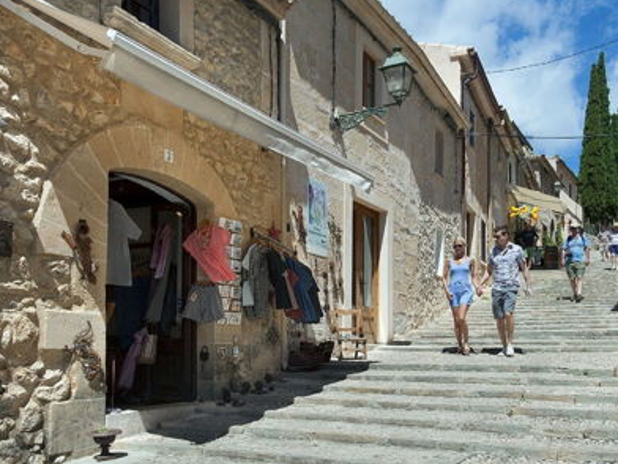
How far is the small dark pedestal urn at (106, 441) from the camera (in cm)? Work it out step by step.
Endpoints: (106, 427), (106, 458)
True size: about 22.9 cm
Size in pixels = 458 - 427 = 31 px
Focal length: about 760 px
Depth = focal length * true size / size in pixels = 760 * 22.9 / 31 = 561.4 cm
